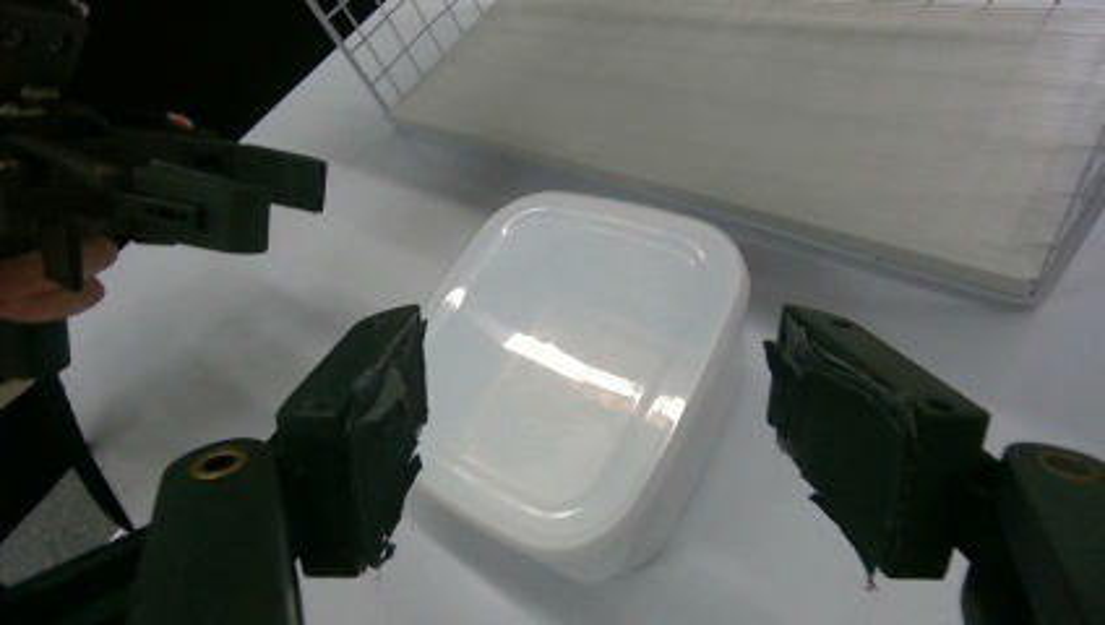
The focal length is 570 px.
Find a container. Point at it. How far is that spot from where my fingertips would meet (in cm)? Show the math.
Where the fingertips would meet: at (596, 345), depth ≈ 11.2 cm
Container: at (587, 339), depth ≈ 19.1 cm
Ahead = object depth − fingertip depth = 19.1 − 11.2 = 7.9 cm
Right of the fingertips ≈ 0.3 cm
Down from the fingertips ≈ 0.3 cm
Total distance = √(ahead² + right² + down²) = √(7.9² + 0.3² + 0.3²) = 7.9 cm
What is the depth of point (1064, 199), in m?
0.210
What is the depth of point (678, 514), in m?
0.205
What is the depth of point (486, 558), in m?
0.229
